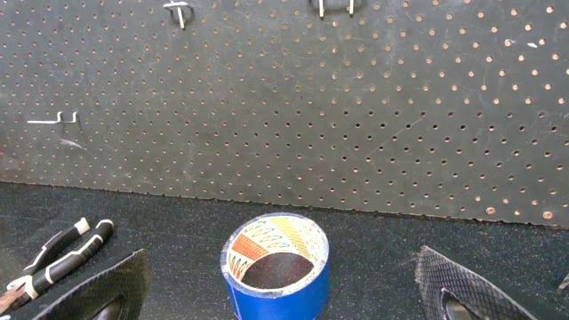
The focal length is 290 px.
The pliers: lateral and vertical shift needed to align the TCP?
9 inches to the left; 6 inches down.
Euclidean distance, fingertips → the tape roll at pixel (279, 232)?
7 inches.
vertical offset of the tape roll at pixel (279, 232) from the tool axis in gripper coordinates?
5 inches down.
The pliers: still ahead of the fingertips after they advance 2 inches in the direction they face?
Yes.
